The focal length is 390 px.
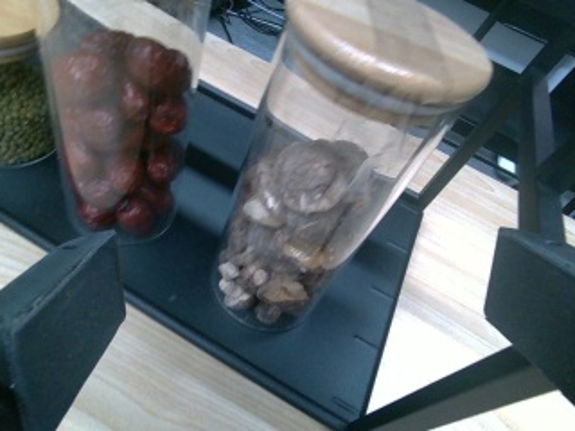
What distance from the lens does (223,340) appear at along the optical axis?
203 millimetres

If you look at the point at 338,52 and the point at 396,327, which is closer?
the point at 338,52

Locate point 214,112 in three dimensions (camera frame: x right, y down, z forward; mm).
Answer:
(-61, -86, 322)

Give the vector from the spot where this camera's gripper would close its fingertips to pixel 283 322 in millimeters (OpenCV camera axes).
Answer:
(-5, 51, 97)

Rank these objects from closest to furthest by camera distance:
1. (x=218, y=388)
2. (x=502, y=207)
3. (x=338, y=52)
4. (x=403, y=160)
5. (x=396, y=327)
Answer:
(x=338, y=52), (x=403, y=160), (x=218, y=388), (x=396, y=327), (x=502, y=207)

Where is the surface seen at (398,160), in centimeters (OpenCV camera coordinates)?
(3.8, -1.9, 13.9)

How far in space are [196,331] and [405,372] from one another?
12.5 centimetres

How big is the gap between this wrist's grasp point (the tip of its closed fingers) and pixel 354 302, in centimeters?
14.7

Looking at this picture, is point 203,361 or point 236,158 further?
point 236,158

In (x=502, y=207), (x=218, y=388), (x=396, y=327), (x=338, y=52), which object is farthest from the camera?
(x=502, y=207)

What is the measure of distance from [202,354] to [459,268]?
0.667 ft

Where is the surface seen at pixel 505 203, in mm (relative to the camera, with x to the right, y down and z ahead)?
(206, -11, 378)

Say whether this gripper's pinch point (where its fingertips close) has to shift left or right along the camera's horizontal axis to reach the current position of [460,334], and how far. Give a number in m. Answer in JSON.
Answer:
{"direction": "right", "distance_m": 0.111}

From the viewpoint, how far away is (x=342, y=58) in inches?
4.47

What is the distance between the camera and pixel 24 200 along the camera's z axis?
0.215 metres

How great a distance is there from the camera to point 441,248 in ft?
1.010

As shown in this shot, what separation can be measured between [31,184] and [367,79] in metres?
0.208

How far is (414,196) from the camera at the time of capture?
1.070 ft

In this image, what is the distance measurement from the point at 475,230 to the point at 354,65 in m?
0.267

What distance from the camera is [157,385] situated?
17.9 centimetres

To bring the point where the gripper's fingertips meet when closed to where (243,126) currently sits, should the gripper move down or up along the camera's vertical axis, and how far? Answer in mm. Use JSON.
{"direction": "up", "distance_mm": 80}

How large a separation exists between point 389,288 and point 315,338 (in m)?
0.068

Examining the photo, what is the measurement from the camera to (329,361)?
217 mm

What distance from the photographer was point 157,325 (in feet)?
0.645

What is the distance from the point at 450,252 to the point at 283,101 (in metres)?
0.225

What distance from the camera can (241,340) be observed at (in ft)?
0.678

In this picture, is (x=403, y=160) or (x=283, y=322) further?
(x=283, y=322)
